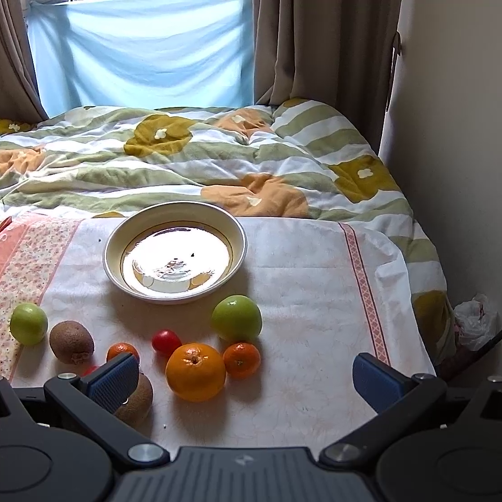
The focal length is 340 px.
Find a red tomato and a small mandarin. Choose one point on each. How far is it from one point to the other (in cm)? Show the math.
Red tomato: at (166, 340), depth ~ 36.4 cm
Small mandarin: at (242, 358), depth ~ 34.2 cm
Offset across the image ~ 8.5 cm
Depth offset = 36.4 - 34.2 = 2.2 cm
Straight-line distance = sqrt(offset across the image**2 + depth offset**2) = sqrt(8.5**2 + 2.2**2) = 8.8 cm
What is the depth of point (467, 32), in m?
0.64
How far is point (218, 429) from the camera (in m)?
0.32
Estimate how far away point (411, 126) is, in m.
1.11
